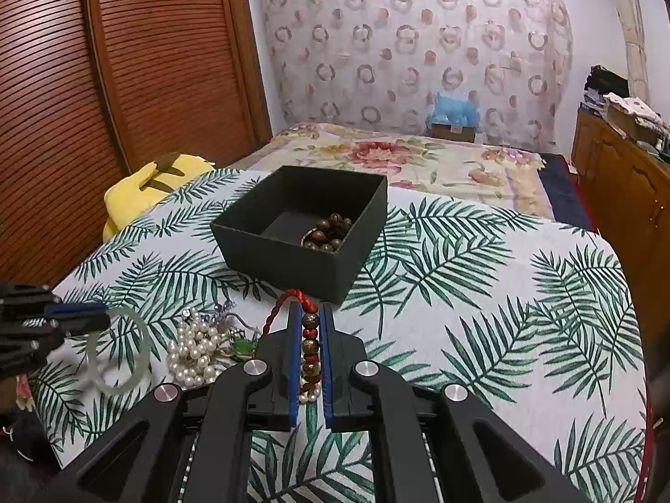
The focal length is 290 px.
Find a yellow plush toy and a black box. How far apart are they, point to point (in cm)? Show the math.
Yellow plush toy: pixel (137, 193), depth ≈ 64.6 cm
Black box: pixel (289, 194), depth ≈ 34.3 cm
Difference across the image ≈ 43.3 cm
Depth difference = 64.6 - 34.3 = 30.3 cm
Total distance = sqrt(difference across the image^2 + depth difference^2) = sqrt(43.3^2 + 30.3^2) = 52.8 cm
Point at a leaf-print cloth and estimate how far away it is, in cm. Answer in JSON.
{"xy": [514, 306], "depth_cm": 19.3}
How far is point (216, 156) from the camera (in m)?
1.228
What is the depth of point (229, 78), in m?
1.175
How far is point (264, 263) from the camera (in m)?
0.244
